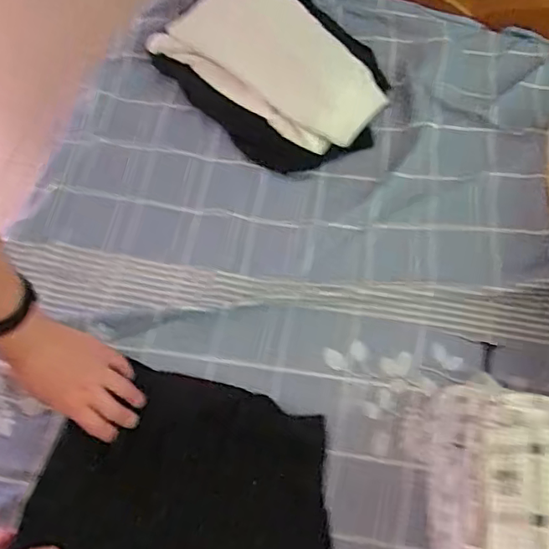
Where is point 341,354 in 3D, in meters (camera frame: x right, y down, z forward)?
(0.088, 0.100, 0.748)

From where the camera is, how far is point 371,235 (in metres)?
0.793

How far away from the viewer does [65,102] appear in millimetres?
924

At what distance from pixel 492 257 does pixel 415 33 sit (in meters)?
0.397

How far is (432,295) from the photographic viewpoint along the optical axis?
29.86 inches

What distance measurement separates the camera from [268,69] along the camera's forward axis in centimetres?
81.8

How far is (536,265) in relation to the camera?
2.490 ft

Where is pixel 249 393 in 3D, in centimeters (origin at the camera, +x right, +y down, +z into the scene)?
(-2.8, 14.3, 72.5)

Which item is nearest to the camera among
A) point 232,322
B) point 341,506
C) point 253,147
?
point 341,506

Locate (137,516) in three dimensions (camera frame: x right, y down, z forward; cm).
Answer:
(-14.8, 26.3, 67.6)

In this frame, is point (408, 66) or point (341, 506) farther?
point (408, 66)

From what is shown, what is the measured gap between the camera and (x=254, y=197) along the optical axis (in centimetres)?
81.4

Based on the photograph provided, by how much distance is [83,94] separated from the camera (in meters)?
0.917

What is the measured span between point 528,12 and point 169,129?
24.71 inches

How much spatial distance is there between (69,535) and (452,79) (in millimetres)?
787

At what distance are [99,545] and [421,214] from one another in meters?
0.562

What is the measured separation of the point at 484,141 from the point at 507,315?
0.273 metres

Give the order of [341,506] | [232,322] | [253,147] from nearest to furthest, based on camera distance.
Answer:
1. [341,506]
2. [232,322]
3. [253,147]

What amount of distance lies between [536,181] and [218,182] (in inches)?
18.12

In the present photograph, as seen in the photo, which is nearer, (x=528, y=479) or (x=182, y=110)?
(x=528, y=479)

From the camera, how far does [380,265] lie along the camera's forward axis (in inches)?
30.67

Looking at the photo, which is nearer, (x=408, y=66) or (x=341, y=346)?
(x=341, y=346)

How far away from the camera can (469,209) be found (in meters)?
0.806
